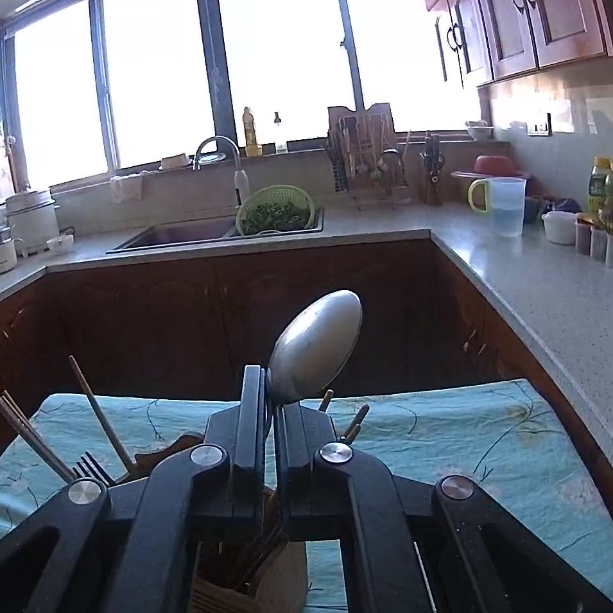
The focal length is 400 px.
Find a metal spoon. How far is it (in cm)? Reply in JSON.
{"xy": [316, 345], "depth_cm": 9.9}
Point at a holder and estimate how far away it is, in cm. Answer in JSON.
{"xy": [252, 598], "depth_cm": 16.1}
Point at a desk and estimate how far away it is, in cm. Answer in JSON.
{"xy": [448, 450], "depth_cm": 37.3}
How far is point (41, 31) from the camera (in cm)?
184.0
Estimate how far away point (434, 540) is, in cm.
5.8
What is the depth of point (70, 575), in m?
0.043
